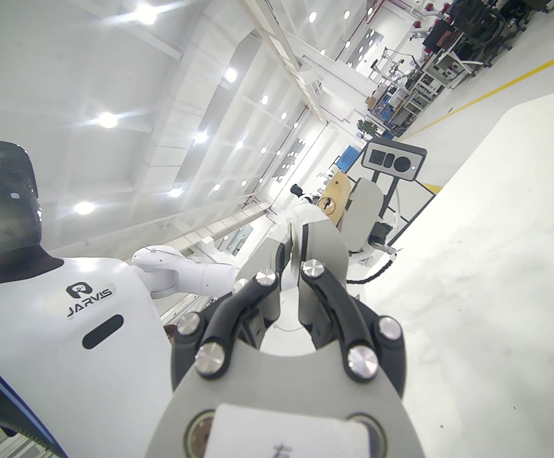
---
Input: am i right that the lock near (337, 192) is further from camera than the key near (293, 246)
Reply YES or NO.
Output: YES
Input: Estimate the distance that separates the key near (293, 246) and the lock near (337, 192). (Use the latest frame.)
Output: I'd say 0.3 ft.
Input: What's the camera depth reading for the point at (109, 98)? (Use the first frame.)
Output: I'd say 8.2 ft.
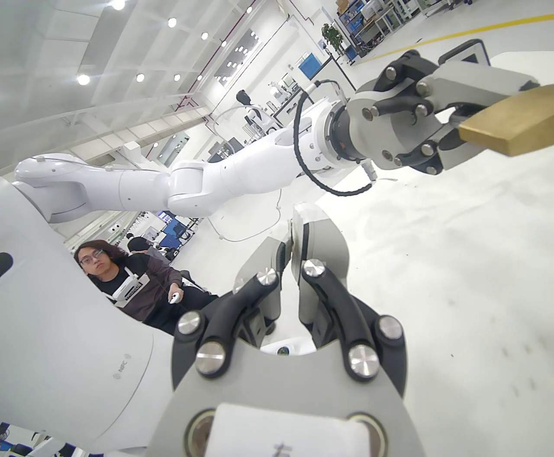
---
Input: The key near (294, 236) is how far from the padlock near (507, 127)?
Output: Around 0.3 ft, point to point.
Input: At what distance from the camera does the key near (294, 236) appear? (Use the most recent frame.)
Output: About 0.4 ft from the camera.
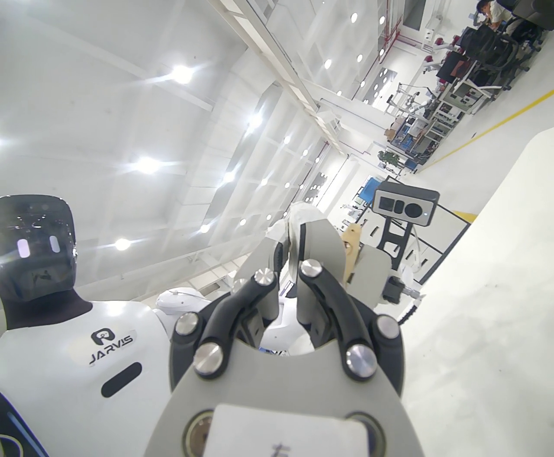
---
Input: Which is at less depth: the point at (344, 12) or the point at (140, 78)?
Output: The point at (140, 78) is nearer the lens.
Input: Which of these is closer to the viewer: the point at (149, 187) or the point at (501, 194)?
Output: It looks like the point at (501, 194) is nearer.
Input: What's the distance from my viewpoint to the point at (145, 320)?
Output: Approximately 1.4 ft.
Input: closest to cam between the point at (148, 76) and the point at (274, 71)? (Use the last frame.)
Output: That's the point at (148, 76).
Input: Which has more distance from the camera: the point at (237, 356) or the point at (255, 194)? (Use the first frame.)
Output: The point at (255, 194) is farther.
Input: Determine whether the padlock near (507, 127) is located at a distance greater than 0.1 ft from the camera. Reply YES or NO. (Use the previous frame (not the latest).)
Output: YES
